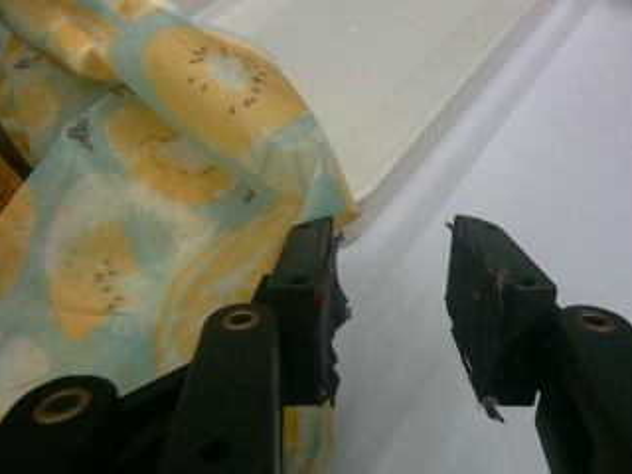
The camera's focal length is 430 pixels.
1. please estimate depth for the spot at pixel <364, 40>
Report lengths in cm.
~27.9 cm
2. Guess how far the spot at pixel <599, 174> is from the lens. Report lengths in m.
~0.211 m
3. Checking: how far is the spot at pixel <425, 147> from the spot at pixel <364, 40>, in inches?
~4.0 in
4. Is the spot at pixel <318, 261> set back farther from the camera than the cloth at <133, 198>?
nope
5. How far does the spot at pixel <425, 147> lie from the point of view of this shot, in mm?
~223 mm
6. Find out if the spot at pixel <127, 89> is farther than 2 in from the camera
yep
